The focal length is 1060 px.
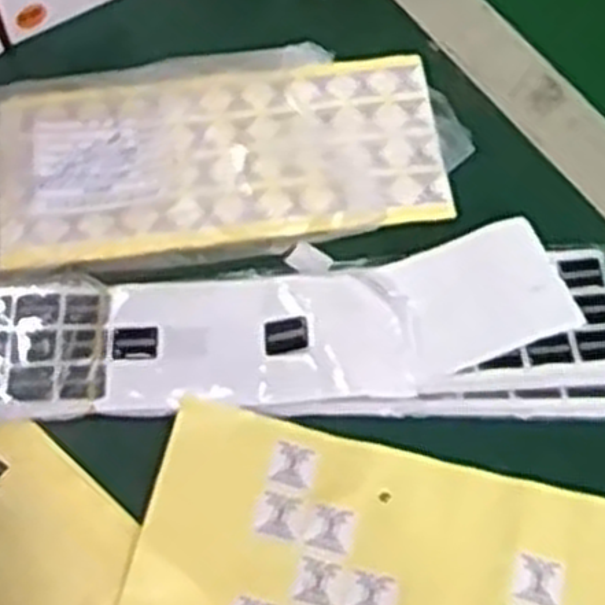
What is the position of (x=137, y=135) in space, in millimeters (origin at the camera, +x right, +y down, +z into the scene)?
(-80, -82, 508)

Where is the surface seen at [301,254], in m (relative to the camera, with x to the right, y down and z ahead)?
(-0.001, -0.023, 0.487)

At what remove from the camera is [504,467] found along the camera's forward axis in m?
0.46

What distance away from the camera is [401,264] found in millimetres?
483

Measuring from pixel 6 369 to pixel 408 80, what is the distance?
0.788 feet

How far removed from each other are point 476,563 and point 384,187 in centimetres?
17.3

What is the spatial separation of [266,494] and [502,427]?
10.4 centimetres

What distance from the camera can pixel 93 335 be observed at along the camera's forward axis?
1.534 ft

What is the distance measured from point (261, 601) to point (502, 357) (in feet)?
0.47

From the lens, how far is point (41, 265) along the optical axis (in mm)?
488

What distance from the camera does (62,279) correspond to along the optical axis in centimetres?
48.3

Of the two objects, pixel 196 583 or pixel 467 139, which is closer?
pixel 196 583

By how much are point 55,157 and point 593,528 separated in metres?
0.29

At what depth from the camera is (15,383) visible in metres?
0.46

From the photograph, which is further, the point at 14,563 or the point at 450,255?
the point at 450,255

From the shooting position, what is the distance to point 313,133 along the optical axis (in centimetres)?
51.4

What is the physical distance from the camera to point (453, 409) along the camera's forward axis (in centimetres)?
46.0

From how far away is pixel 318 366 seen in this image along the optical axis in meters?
0.46

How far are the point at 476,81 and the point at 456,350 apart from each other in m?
0.15

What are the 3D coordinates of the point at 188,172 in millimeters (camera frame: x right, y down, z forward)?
(-55, -63, 502)
